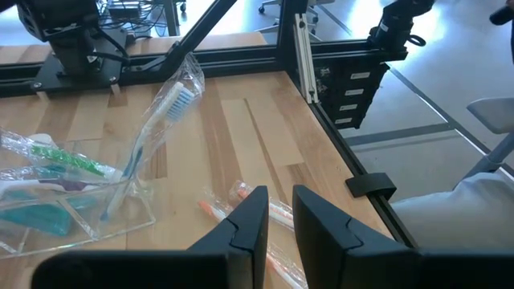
### Q: lateral offset of the toothbrush located at (175, 103) from the end effector's fingertips. Answer in millimetres. No need to be exact.
left 69 millimetres

### Looking down the gripper's axis, how far ahead of the tips is the toothbrush located at (175, 103), in millimetres? No need to be exact.
84 millimetres

### How much do I need to move up or down, in my own frame, to center the gripper on the toothbrush located at (175, 103), in millimetres? No need to be exact.
up 22 millimetres

